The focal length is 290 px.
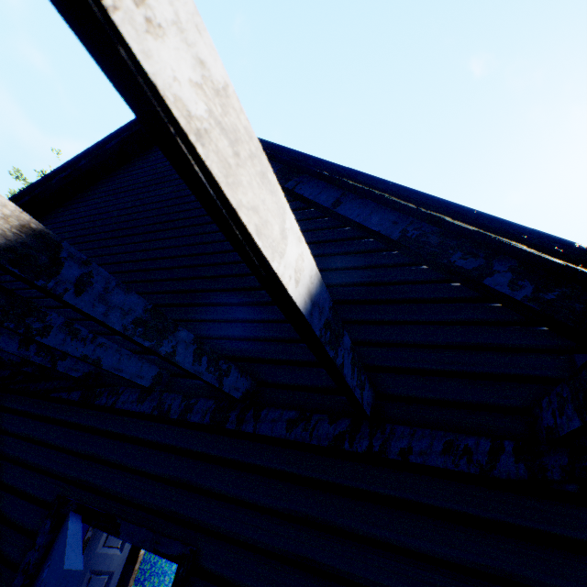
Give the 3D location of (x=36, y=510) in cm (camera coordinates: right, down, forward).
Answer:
(-183, 154, 209)

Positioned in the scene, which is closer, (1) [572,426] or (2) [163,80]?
(2) [163,80]

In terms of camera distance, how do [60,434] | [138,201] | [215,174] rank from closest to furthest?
[215,174] → [60,434] → [138,201]

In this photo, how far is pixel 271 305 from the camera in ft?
7.81

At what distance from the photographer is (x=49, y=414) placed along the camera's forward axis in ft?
8.47

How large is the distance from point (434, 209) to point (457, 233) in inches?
7.5

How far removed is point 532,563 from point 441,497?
0.35 m

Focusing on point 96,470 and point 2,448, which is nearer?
point 96,470

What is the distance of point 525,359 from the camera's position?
1562 mm

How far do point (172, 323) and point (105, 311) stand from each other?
327mm

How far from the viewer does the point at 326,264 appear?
2.42m

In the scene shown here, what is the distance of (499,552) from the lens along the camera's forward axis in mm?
1215

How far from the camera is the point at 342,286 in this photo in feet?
7.36

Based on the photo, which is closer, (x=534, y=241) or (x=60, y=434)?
(x=534, y=241)

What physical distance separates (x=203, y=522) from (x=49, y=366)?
5.51ft

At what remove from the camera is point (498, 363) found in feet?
5.24

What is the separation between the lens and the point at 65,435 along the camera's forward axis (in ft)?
7.81

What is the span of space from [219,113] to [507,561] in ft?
6.03

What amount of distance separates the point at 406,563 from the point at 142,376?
1886 millimetres

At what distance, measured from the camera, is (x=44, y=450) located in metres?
2.37

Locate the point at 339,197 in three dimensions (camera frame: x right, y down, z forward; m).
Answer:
(0.35, -0.72, 2.20)

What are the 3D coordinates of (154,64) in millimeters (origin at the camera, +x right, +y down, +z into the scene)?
(-152, -251, 322)

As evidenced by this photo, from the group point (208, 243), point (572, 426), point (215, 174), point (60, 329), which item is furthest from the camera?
point (208, 243)
